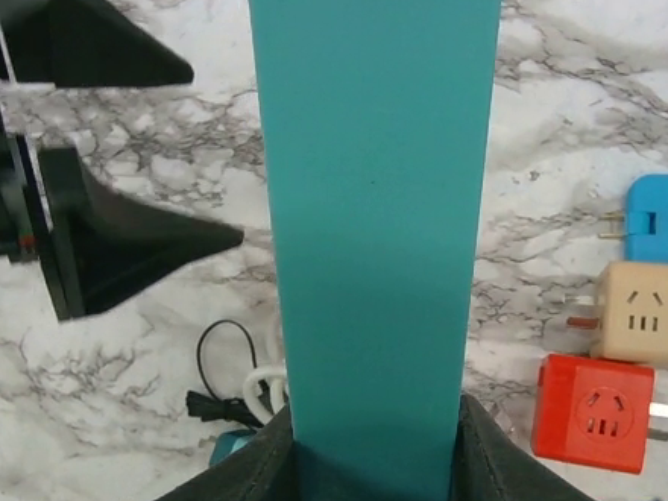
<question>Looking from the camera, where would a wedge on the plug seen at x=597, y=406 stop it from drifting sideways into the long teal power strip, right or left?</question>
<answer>left</answer>
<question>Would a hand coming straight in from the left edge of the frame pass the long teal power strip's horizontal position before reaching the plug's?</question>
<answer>yes</answer>
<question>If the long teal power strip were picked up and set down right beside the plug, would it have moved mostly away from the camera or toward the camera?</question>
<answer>away from the camera</answer>
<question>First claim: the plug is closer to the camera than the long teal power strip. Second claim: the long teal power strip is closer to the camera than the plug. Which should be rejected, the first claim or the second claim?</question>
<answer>the first claim</answer>
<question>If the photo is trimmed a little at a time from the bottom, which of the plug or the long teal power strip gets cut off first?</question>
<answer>the plug</answer>
